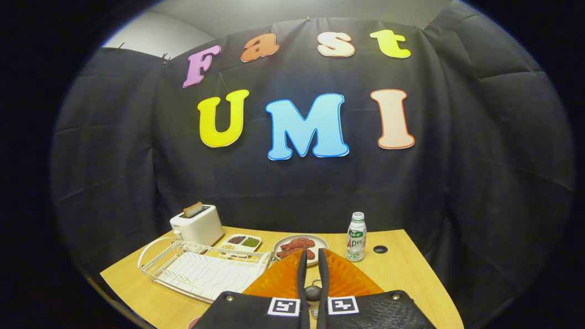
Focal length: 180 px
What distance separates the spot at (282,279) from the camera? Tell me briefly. Depth: 3.4 in.
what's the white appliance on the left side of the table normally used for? toasting bread
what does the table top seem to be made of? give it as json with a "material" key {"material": "wood"}
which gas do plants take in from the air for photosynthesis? carbon dioxide
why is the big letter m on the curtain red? the m isn't red, it's blue.
